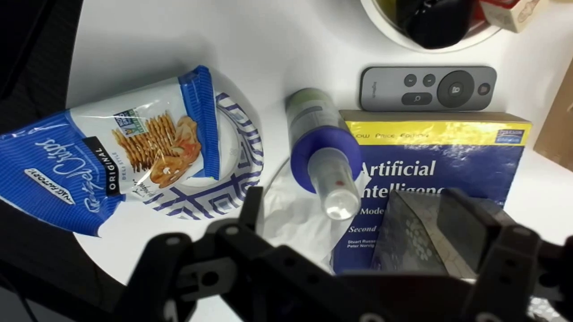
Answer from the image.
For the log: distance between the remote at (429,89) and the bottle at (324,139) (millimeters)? 179 mm.
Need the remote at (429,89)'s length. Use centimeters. 13.9 cm.
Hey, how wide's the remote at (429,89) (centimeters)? 4.5 cm.
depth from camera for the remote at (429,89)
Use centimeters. 33.5 cm.
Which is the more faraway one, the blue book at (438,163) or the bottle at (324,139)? The blue book.
